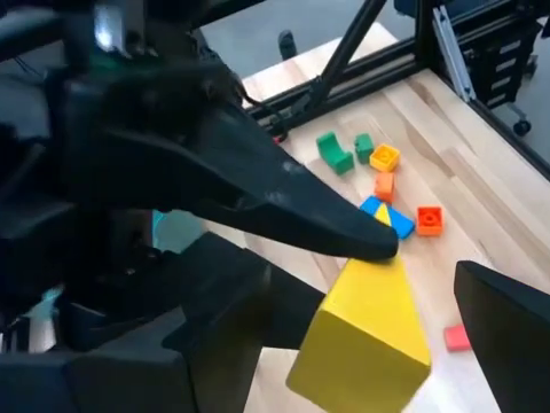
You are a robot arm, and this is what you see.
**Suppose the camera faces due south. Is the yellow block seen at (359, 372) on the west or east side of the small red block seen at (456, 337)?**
East.

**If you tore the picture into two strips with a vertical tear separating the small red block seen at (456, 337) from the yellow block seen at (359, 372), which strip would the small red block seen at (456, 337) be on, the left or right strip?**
Right.

